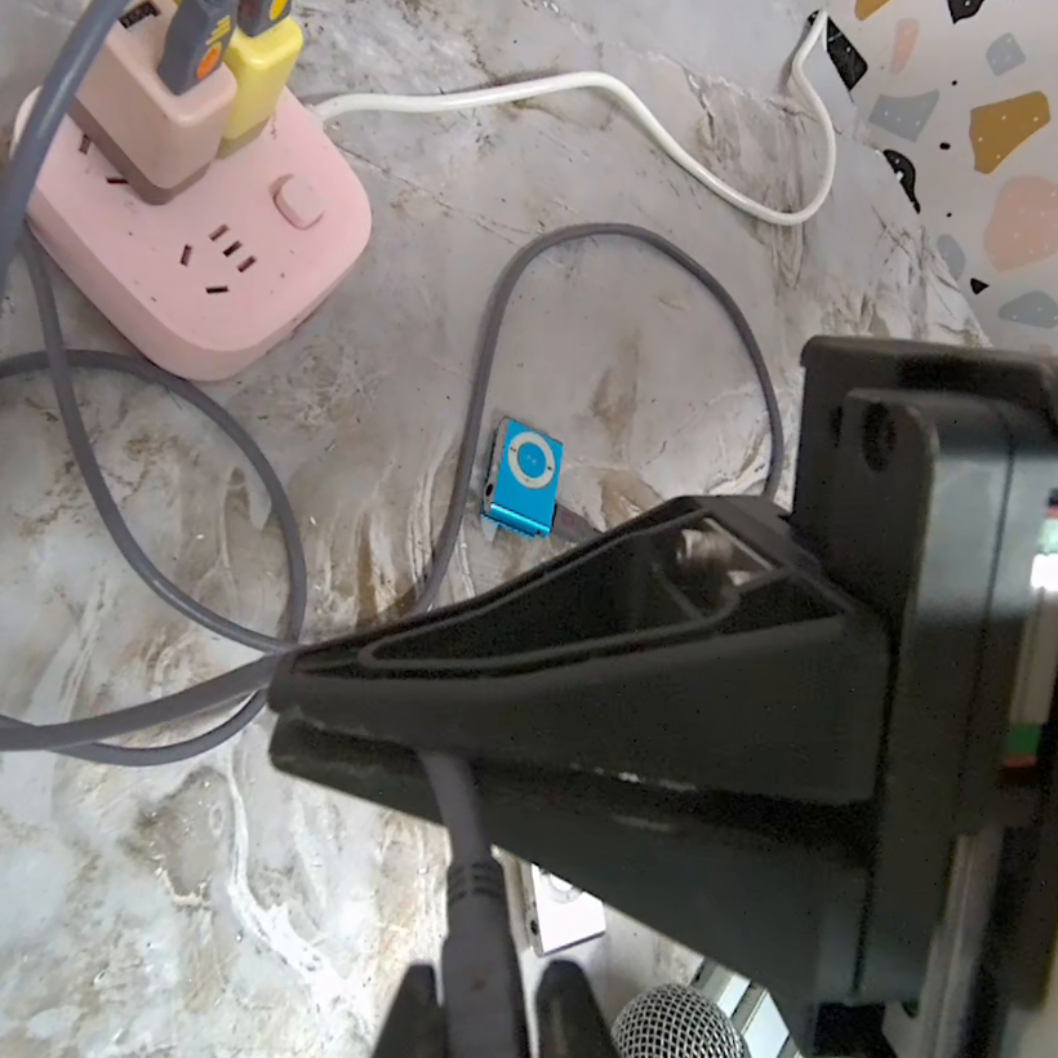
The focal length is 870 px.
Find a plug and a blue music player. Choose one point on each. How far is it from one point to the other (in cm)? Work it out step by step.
Plug: pixel (488, 1050), depth ≈ 8.3 cm
Blue music player: pixel (523, 475), depth ≈ 34.9 cm
Difference across the image ≈ 6.4 cm
Depth difference = 34.9 − 8.3 = 26.6 cm
Total distance = √(difference across the image² + depth difference²) = √(6.4² + 26.6²) = 27.4 cm
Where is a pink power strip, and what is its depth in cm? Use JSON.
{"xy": [232, 271], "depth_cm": 28.7}
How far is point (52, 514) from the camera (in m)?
0.268
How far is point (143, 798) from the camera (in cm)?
26.3
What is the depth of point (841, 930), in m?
0.105
